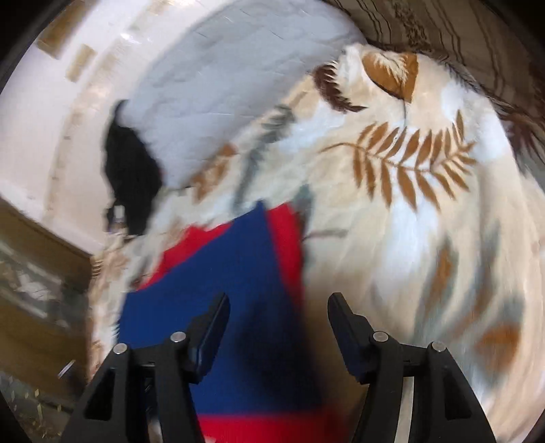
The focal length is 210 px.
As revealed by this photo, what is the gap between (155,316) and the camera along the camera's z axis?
0.271 meters

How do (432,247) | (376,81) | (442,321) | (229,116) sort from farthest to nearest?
(229,116)
(376,81)
(432,247)
(442,321)

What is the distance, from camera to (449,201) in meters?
0.127

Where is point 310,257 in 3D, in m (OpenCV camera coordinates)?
(0.032, 0.016, 0.191)

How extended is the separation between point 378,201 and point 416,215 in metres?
0.038

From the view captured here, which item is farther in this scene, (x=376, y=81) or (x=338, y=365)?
(x=376, y=81)

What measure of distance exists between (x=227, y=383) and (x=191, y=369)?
130mm

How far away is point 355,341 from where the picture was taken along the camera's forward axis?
2.87 inches

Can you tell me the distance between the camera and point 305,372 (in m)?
0.133

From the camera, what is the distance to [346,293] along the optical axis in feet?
0.507

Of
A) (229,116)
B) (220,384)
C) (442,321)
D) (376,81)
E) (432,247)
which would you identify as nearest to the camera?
(442,321)

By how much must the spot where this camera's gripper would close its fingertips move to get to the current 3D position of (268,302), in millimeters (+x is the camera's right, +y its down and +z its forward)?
(-8, 18, 50)

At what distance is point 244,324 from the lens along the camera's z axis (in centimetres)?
18.1

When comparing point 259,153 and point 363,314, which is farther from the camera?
point 259,153

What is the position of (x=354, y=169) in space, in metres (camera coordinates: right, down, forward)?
(0.081, -0.072, 0.195)

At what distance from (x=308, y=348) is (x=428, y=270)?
0.357 feet

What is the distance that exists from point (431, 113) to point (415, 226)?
0.150 m

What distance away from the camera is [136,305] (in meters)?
0.319

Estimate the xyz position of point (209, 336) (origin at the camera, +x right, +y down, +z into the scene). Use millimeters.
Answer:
(-29, 42, 81)

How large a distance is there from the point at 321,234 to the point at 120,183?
63.7 centimetres

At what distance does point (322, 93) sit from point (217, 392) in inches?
16.53

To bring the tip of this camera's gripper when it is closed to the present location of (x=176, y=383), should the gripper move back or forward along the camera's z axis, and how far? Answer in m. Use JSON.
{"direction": "back", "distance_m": 0.079}

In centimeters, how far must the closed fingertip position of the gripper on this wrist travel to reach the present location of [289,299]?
4.5

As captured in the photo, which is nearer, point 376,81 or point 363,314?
point 363,314

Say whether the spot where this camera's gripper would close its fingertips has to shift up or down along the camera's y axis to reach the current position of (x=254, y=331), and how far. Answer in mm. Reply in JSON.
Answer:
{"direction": "down", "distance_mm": 44}

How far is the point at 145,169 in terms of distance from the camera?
49.9 centimetres

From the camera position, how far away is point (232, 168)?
0.349 m
